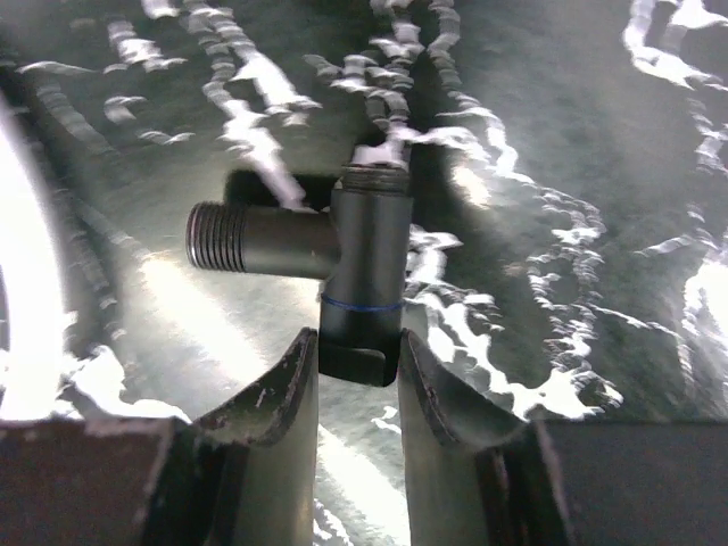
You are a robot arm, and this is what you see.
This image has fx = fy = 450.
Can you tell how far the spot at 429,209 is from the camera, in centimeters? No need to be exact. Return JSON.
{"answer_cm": 14}

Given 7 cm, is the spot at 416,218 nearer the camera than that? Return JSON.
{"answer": false}

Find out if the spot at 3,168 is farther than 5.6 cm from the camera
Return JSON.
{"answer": true}

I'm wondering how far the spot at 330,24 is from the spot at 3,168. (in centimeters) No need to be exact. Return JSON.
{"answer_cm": 10}

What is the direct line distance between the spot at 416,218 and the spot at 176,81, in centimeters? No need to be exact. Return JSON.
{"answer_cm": 8}

